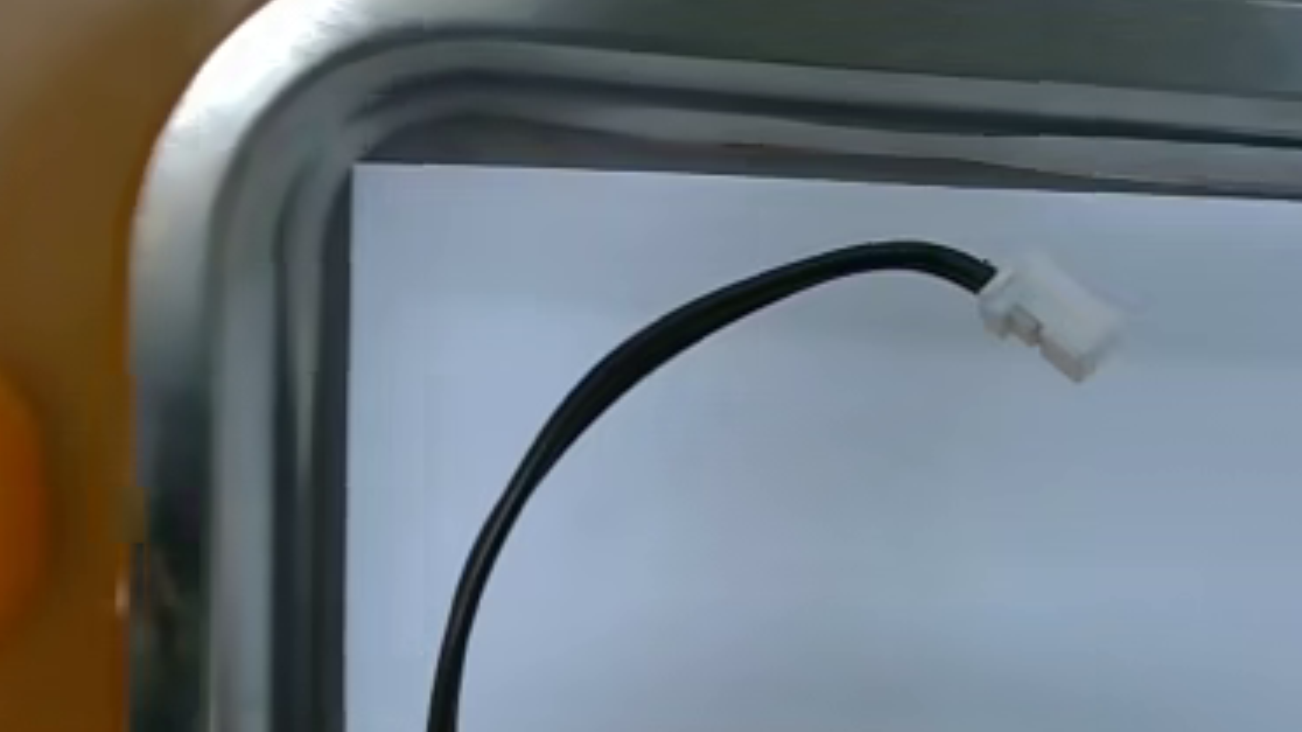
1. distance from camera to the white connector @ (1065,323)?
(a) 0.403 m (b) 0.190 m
b
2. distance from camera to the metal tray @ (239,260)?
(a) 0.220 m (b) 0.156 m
b
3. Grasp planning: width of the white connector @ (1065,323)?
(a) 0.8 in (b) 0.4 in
b
